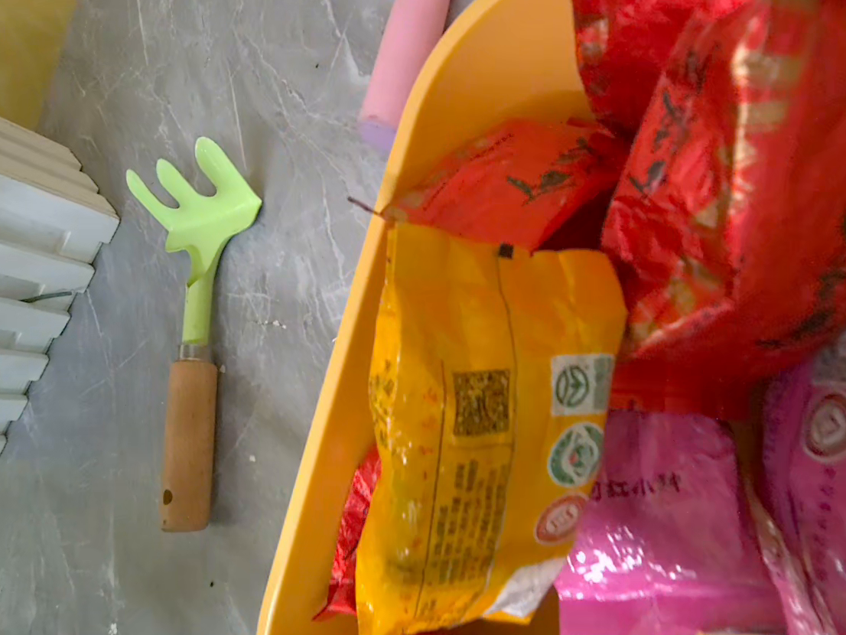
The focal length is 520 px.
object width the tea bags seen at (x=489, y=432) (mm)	48
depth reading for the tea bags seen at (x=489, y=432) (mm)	103
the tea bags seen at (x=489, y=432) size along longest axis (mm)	82
